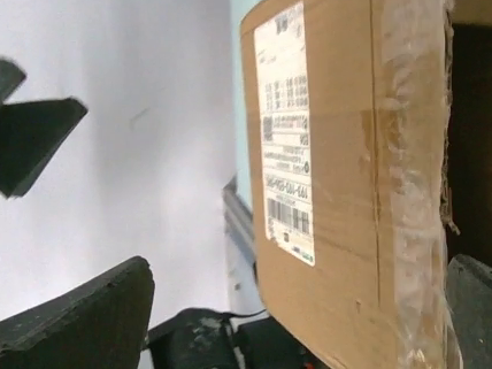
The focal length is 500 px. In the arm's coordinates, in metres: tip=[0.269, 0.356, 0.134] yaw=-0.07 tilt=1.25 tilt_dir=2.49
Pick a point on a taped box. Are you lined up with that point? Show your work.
Taped box: at (416, 44)
Spot straight below the gripper: (434, 241)
Gap right in the picture ~ -0.018 m
Gap up in the picture ~ 0.062 m
Picture right, in the arm's axes = (cos(yaw), sin(yaw)) = (cos(-0.07), sin(-0.07)) = (0.998, -0.070)
Picture up, in the arm's axes = (-sin(yaw), cos(yaw)) = (0.070, 0.998)
Move = gap right * picture right + gap up * picture up = -0.018 * (0.998, -0.070) + 0.062 * (0.070, 0.998) = (-0.014, 0.063) m
Goal = tip + move = (0.269, 0.356) + (-0.014, 0.063) = (0.255, 0.419) m
Distance to move = sqrt((-0.014)**2 + 0.063**2) = 0.065 m
Lined up (within 0.02 m)? 0.065 >= 0.02, so no
